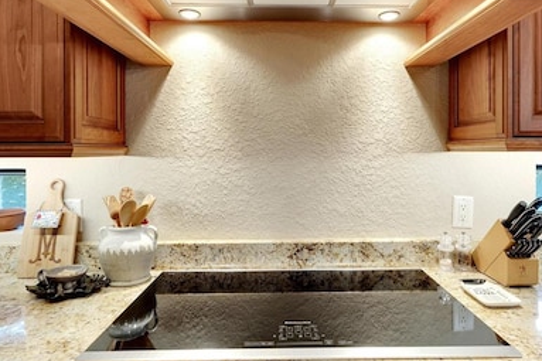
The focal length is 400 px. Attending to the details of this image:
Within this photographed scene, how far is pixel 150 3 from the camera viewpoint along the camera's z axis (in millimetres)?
1388

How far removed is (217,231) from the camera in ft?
5.40

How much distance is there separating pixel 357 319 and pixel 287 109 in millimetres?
823

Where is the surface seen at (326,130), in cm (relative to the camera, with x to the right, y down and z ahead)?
(23, -20, 161)

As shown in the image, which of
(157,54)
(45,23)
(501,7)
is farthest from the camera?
(157,54)

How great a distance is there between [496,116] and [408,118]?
41 centimetres

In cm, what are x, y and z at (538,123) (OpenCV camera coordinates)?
(81, -17, 116)

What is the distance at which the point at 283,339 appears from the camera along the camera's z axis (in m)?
1.06

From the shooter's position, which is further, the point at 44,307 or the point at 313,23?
the point at 313,23

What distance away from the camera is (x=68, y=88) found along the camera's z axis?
3.96 ft

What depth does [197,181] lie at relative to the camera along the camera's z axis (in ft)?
5.37

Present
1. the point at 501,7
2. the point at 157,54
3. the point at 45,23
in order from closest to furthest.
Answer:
the point at 501,7 → the point at 45,23 → the point at 157,54

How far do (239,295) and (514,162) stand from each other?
3.84ft

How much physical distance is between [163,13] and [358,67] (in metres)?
0.77

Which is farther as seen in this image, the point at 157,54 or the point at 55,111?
the point at 157,54

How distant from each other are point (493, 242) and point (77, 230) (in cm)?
152

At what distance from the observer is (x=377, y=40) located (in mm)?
1573

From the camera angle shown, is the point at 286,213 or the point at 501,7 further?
the point at 286,213

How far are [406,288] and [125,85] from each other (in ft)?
4.31

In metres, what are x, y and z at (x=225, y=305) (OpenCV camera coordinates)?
(-0.14, 0.40, 1.33)

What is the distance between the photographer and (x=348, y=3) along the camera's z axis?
134cm

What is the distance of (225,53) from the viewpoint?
1596 millimetres

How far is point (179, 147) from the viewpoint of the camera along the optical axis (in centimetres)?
163
